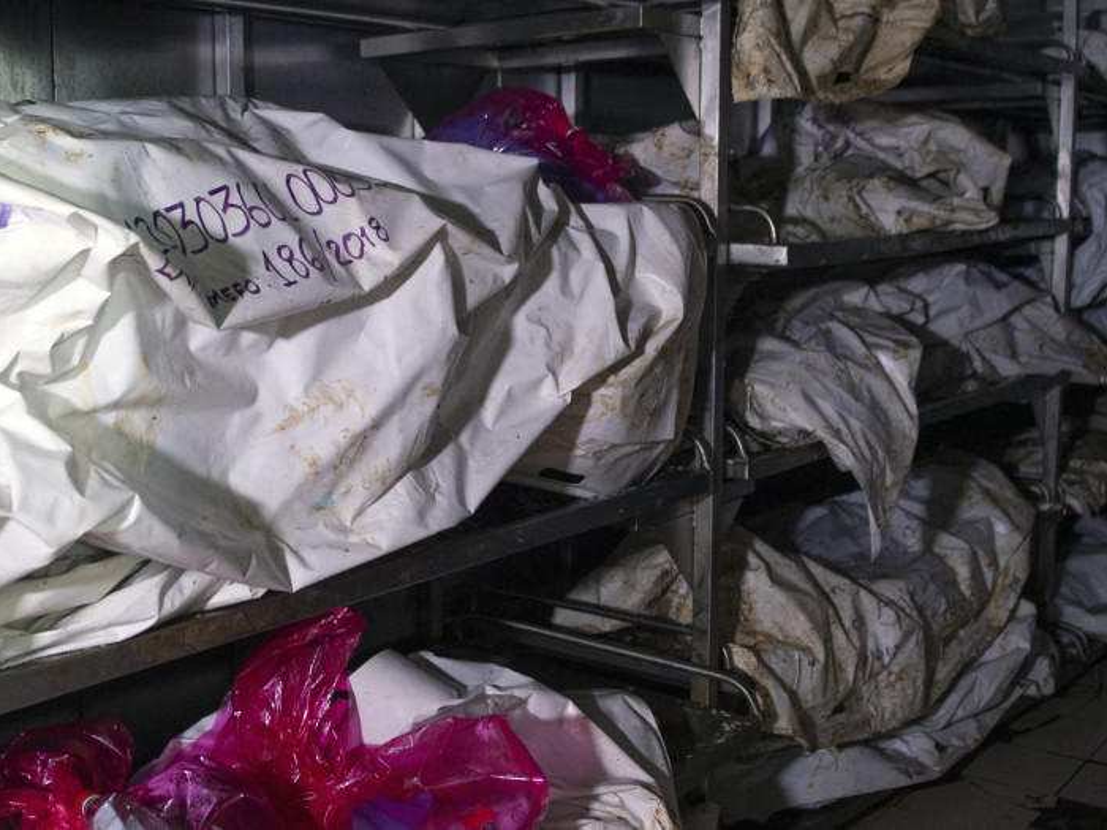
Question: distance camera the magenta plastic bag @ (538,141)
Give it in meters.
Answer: Approximately 2.76 metres

